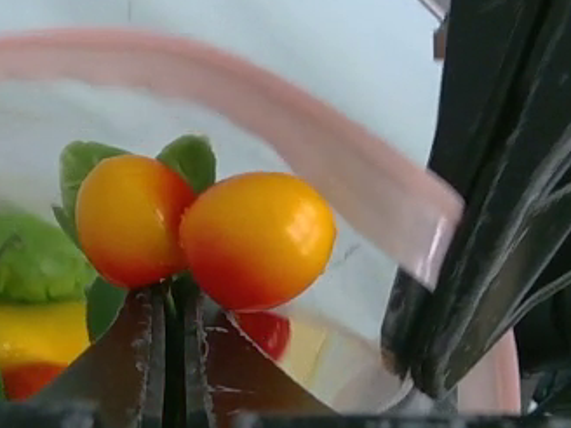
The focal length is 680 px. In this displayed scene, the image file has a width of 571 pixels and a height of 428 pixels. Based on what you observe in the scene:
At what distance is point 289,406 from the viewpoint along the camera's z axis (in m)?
0.079

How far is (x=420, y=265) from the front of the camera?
120 mm

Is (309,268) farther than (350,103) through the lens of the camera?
No

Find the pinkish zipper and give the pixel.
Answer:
[145,63]

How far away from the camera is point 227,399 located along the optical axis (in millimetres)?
81

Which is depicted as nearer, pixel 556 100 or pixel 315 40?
pixel 556 100

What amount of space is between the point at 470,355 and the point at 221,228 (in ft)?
0.167

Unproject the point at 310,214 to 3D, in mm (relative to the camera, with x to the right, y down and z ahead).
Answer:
(4, 0, 115)

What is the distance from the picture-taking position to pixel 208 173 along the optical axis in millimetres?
135

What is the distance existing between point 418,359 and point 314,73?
455mm

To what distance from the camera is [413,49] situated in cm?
63.6

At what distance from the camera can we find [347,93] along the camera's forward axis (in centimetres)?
57.0

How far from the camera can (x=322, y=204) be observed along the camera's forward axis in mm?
120

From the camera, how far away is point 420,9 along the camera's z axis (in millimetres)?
662

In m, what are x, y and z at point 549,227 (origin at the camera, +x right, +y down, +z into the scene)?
(0.046, 0.002, 0.129)

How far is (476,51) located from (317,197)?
0.119ft

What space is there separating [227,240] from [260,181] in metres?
0.012

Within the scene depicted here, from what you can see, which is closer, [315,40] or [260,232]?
[260,232]
